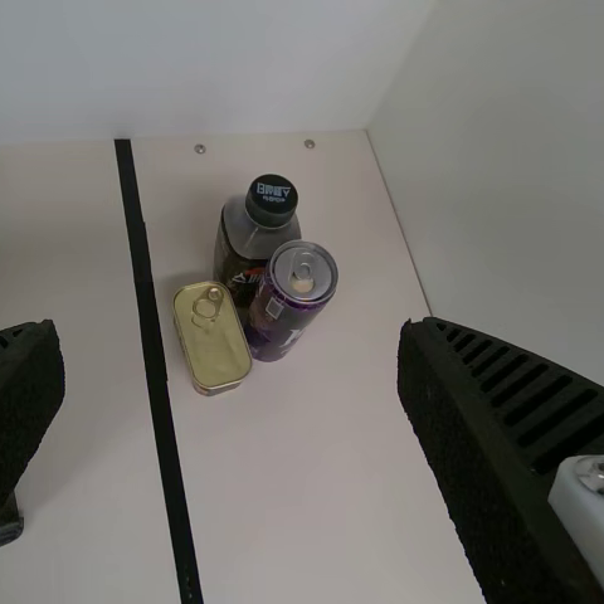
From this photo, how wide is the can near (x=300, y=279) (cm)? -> 4.8 cm
